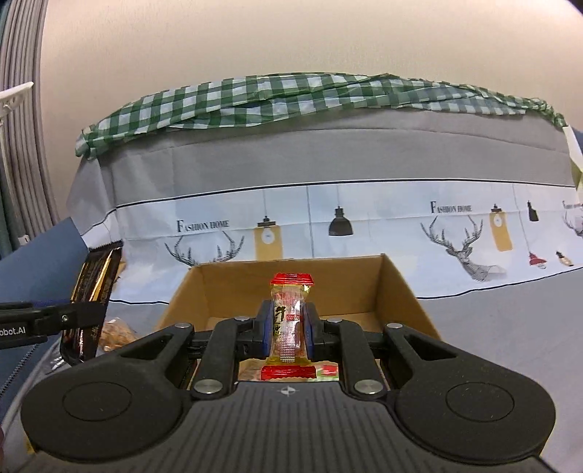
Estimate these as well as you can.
How much distance separates the camera from the surface at (223,47) (centimeters)? Roughly is fine.
Answer:
63 centimetres
How far off is the surface at (343,221) from whoever took this picture (centimeters)? Roughly is fine.
Answer:
62 centimetres
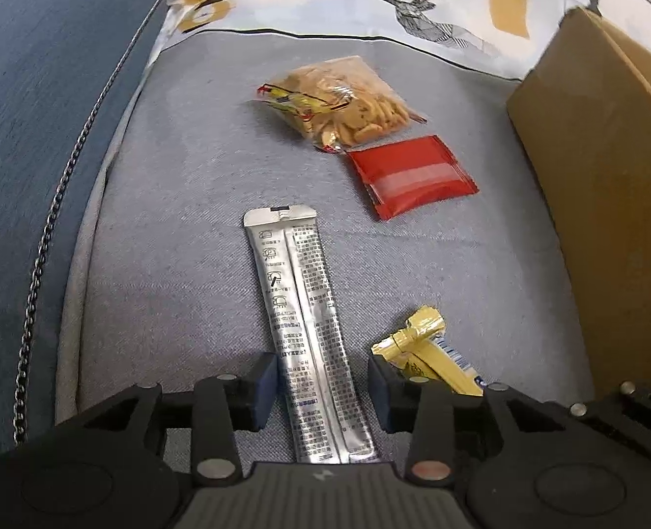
How much distance separates the camera from the surface at (178,421) (centimeters)? Roughly is fine.
Answer:
9 centimetres
How far off is the surface at (516,124) from whoever took this picture (centimeters)? Roughly is fine.
Answer:
28 centimetres
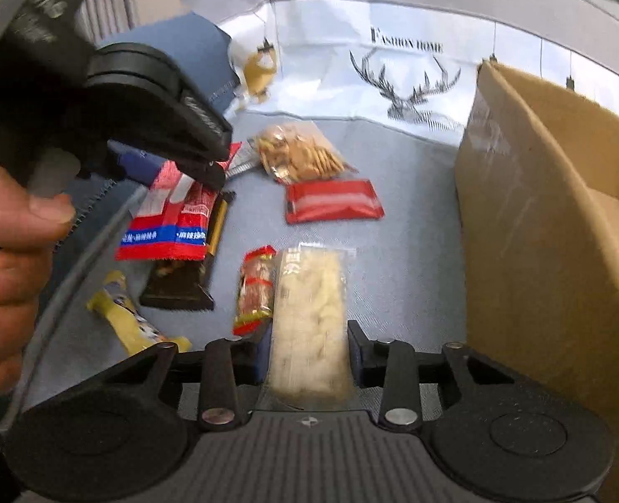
How much distance separates the camera from the surface at (181,85) (centimeters)? Roughly is fine.
Answer:
10 centimetres
How far off is the surface at (206,131) from whoever took this picture (centimeters)? Roughly is fine.
Answer:
13 centimetres
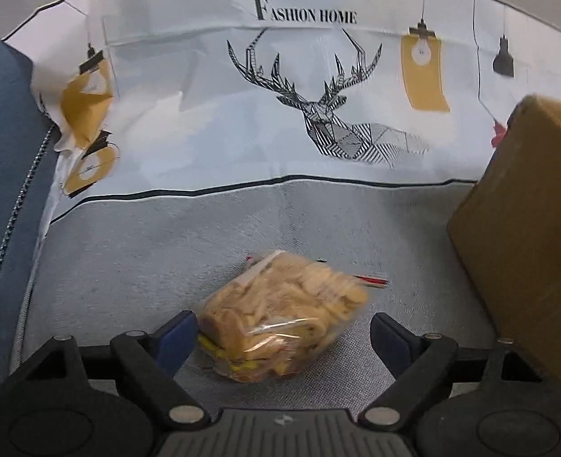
How much distance separates the camera from the surface at (245,228) (centimeters)? Roughly is fine.
Answer:
23 centimetres
How far off is the surface at (493,337) from whoever took this picture (centimeters)? Roughly is fine.
Answer:
19 centimetres
